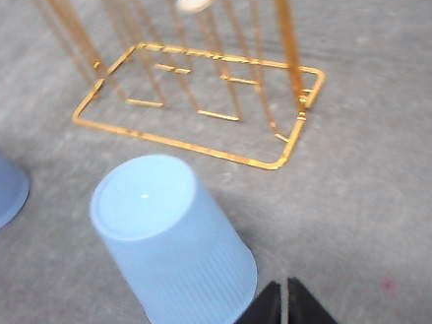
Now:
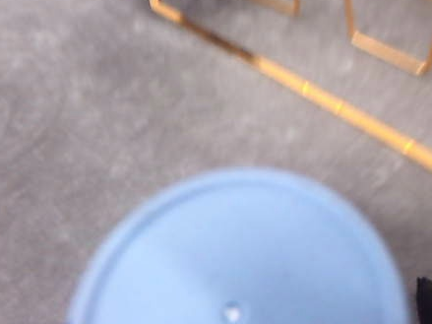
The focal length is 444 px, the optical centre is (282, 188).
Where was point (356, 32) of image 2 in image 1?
[200, 108]
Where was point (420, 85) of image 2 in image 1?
[240, 128]
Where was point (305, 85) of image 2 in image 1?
[178, 142]
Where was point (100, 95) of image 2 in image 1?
[55, 178]
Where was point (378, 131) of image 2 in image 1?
[221, 155]
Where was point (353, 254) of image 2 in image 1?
[178, 167]
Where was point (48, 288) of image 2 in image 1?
[51, 283]
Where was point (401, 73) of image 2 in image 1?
[229, 124]
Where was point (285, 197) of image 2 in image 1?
[154, 158]
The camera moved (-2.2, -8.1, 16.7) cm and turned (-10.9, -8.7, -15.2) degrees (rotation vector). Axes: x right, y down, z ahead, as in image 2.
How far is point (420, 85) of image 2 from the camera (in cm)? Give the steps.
Match in image 1: (240, 128)
Lens distortion: small
Without the rotation = (240, 128) rotated by (10.9, 8.7, 15.2) degrees = (336, 39)
Disparity in x = 336 − 420 = -84 px
Pixels from centre = 336 − 282 = 54 px
Depth = (focal length × move right − pixels from centre × move ahead) ÷ disparity = (444 × (-2.2) − 54 × 16.7) ÷ (-84) = (-976.8 − 901.8) ÷ (-84) = -1878.6 ÷ (-84) = 22.4 cm
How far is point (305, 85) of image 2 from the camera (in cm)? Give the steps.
Match in image 1: (178, 142)
Lens distortion: small
Without the rotation = (178, 142) rotated by (10.9, 8.7, 15.2) degrees = (271, 39)
Disparity in y = 39 − 85 = -46 px
Pixels from centre = 39 − 188 = -149 px
Depth = (focal length × move down − pixels from centre × move ahead) ÷ disparity = (444 × (-8.1) − (-149) × 16.7) ÷ (-46) = (-3596.4 − (-2488.3)) ÷ (-46) = -1108.1 ÷ (-46) = 24.1 cm
